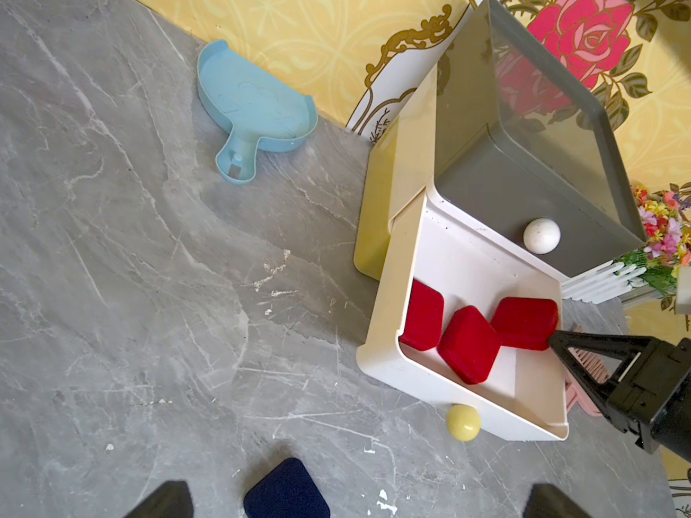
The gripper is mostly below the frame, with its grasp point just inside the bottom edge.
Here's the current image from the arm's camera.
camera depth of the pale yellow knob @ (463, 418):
291 millimeters
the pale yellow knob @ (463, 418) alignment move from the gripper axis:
right by 91 millimeters and down by 124 millimeters
